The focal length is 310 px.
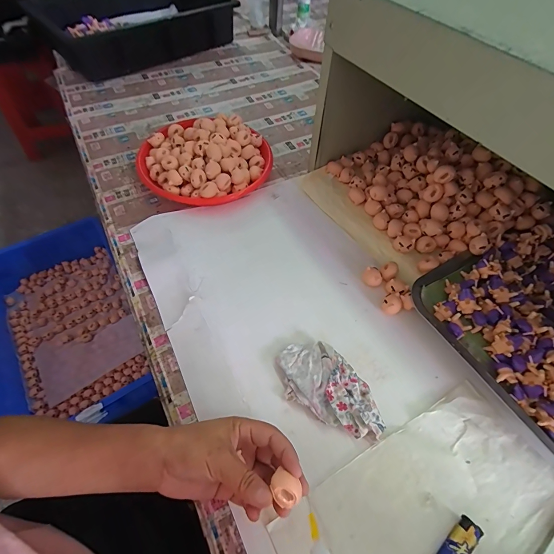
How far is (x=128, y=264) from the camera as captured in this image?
469 mm

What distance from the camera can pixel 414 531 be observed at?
0.992 feet

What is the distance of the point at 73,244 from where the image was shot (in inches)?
42.54

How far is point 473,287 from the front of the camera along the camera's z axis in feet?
1.421

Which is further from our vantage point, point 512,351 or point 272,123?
point 272,123

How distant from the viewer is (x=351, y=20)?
0.386 m

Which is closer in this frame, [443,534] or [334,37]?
[443,534]

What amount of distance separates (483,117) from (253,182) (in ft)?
1.172

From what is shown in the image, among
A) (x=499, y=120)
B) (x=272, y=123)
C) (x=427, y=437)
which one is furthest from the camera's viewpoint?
(x=272, y=123)

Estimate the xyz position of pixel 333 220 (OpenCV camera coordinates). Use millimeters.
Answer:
(96, -96, 534)

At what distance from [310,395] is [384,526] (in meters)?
0.137

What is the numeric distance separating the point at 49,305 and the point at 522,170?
1.257 meters

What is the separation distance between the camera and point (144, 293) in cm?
44.7

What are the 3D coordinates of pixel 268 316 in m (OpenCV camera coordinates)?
(-0.012, 0.054, 0.424)

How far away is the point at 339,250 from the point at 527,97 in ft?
1.066

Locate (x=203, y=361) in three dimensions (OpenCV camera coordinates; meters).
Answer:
(-0.091, 0.105, 0.389)

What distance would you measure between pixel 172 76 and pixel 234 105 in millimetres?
184

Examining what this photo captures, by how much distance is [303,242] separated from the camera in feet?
1.634

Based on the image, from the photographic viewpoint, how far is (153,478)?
0.287 meters

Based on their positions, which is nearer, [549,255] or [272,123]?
[549,255]

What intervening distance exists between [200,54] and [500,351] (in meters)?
0.958

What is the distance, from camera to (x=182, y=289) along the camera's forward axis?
436 mm

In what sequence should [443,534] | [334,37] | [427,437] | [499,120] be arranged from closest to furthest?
[443,534]
[427,437]
[334,37]
[499,120]
